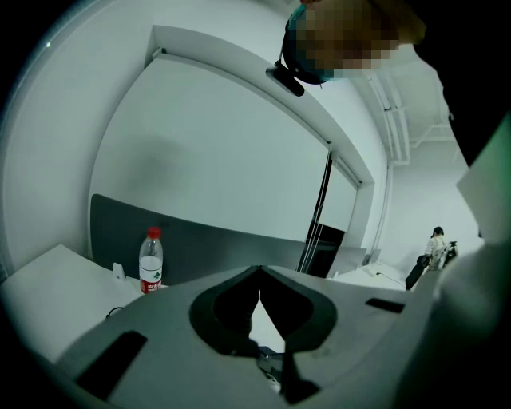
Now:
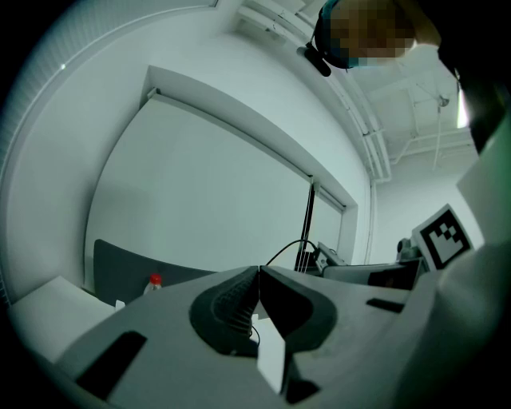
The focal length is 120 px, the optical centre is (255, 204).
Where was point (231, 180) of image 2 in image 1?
[244, 135]
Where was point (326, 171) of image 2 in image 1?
[347, 139]
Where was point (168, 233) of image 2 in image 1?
[174, 191]
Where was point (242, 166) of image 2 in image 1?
[257, 122]
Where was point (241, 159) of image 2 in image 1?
[256, 115]
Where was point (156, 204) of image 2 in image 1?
[163, 159]
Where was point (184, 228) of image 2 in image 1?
[193, 185]
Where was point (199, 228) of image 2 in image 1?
[208, 186]
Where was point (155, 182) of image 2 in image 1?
[161, 136]
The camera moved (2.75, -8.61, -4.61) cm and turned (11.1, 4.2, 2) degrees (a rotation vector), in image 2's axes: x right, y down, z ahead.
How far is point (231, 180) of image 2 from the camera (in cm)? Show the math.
In image 1: (244, 135)
Lens distortion: too large to triangulate
Depth by eye ≈ 60.2 cm
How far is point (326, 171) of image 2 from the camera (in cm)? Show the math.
In image 1: (347, 139)
Lens distortion: too large to triangulate
Depth by eye ≈ 84.6 cm
